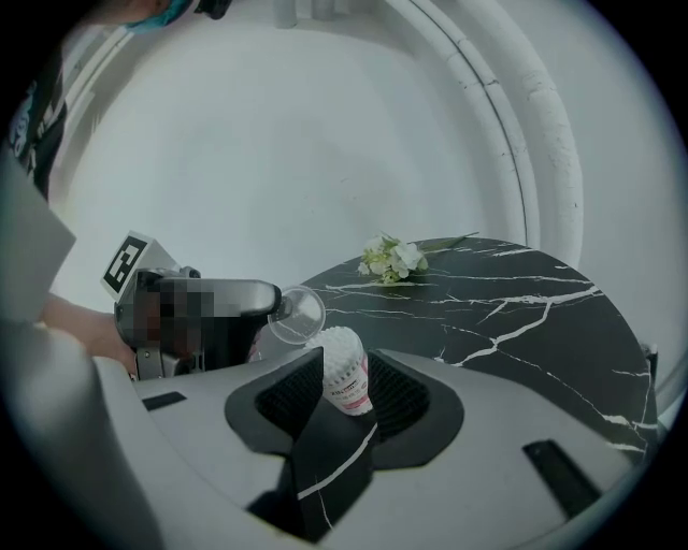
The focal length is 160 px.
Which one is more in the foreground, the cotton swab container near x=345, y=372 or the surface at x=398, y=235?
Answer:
cotton swab container near x=345, y=372
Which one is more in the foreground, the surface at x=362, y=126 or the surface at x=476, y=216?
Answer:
surface at x=362, y=126
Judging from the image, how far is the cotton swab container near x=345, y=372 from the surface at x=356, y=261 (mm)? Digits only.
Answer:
478
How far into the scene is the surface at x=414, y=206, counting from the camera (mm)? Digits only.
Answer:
588
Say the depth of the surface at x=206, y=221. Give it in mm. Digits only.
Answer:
529
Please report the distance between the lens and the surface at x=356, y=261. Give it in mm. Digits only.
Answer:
568
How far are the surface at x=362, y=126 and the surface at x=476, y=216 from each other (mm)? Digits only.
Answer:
633
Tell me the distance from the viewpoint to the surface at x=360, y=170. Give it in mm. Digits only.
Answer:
540
